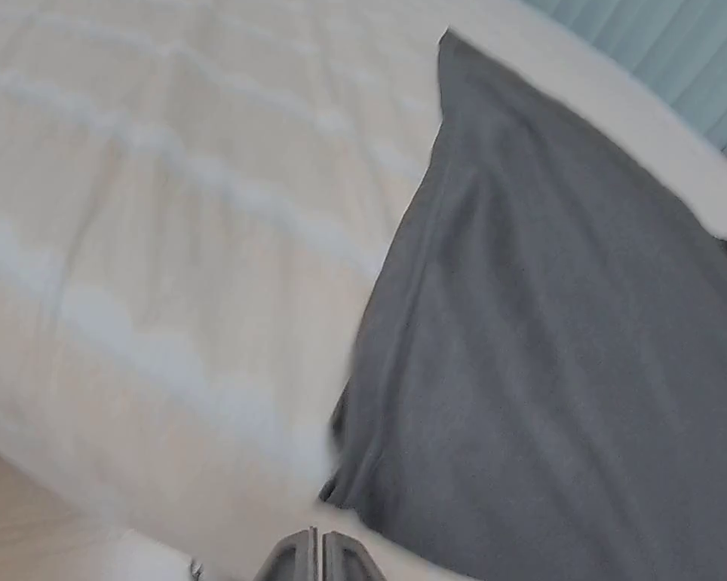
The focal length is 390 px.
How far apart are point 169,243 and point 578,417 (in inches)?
6.73

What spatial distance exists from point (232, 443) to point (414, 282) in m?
0.090

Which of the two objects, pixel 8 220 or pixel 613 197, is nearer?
pixel 8 220

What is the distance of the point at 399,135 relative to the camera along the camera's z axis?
0.224 meters

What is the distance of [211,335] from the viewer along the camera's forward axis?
0.382ft

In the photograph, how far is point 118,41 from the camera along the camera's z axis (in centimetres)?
19.4

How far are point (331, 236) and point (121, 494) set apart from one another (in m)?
0.126

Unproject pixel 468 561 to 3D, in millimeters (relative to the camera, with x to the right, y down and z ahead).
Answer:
(35, 83, 103)

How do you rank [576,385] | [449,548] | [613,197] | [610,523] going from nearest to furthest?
[449,548]
[610,523]
[576,385]
[613,197]

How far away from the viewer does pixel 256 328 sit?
12.3 cm

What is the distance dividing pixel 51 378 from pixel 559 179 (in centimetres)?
29.9

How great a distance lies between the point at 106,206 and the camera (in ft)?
0.417

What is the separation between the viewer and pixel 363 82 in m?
0.251

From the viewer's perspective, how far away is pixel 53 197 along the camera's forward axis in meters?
0.121

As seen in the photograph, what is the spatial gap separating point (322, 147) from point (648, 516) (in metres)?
0.227

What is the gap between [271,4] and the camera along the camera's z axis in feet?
0.963

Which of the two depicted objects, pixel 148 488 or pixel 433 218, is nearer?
pixel 148 488

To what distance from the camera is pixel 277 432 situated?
0.356 ft

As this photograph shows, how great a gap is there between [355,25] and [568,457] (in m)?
0.358

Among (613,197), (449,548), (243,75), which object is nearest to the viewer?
(449,548)

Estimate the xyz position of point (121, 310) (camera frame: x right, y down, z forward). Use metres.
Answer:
(-0.076, 0.005, 0.110)

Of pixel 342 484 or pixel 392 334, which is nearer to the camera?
pixel 342 484

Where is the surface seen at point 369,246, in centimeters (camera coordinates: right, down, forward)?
(0.3, -1.8, 16.3)
